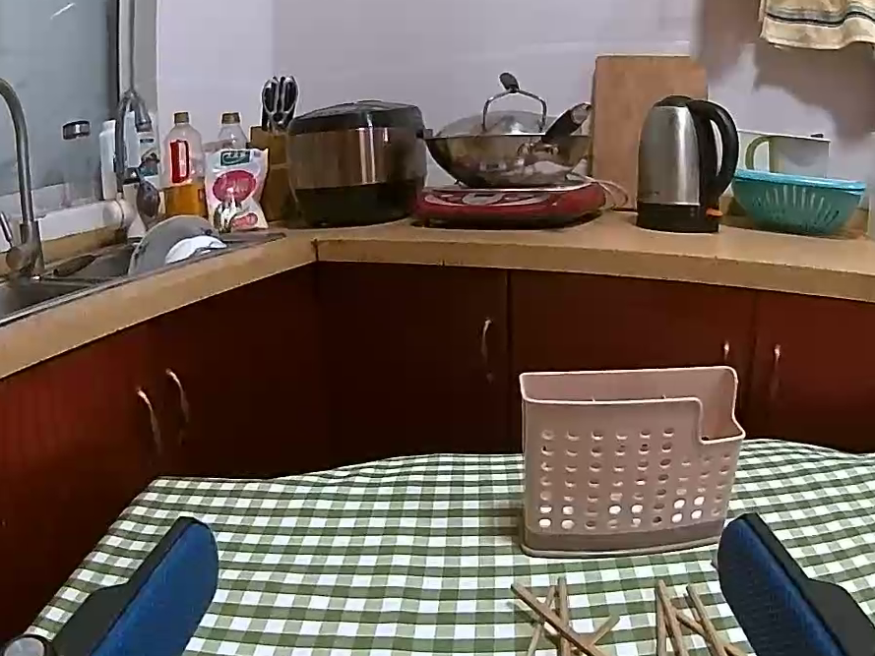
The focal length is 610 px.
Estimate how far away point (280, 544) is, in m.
0.51
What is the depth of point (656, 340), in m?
0.83
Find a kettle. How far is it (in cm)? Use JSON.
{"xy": [685, 173], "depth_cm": 93.1}
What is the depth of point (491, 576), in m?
0.47
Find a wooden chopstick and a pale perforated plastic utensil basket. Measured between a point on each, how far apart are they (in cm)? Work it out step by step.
Wooden chopstick: at (593, 653), depth: about 37.4 cm
Pale perforated plastic utensil basket: at (630, 457), depth: about 45.4 cm
Offset across the image: about 13.1 cm
Depth offset = 45.4 - 37.4 = 8.0 cm
Total distance = sqrt(offset across the image^2 + depth offset^2) = sqrt(13.1^2 + 8.0^2) = 15.3 cm
